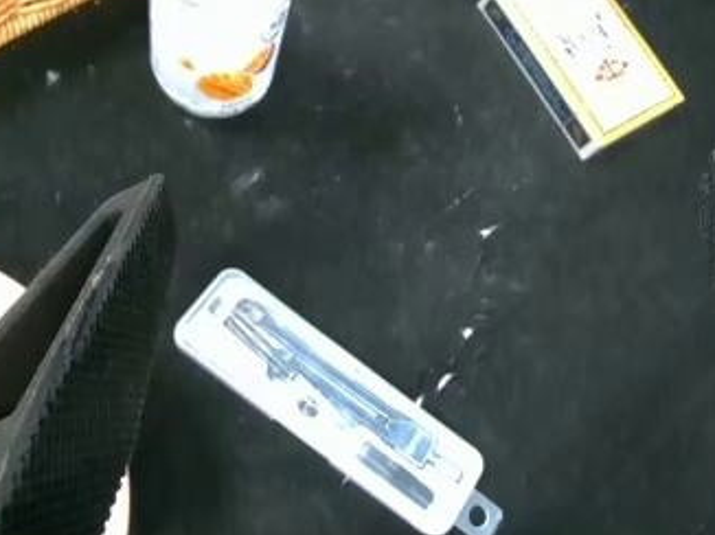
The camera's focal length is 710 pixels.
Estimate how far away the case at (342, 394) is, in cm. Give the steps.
Physical size ≈ 3.5 cm
Edge pixels: (305, 443), (364, 367)
Apparent size = sqrt((364 - 305)^2 + (443 - 367)^2) = 96 px
Distance from the camera = focal length * physical size / apparent size = 710 * 3.5 / 96 = 25.9 cm
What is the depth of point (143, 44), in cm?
30.5
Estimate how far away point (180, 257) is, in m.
0.278
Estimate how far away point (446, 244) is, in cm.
31.1
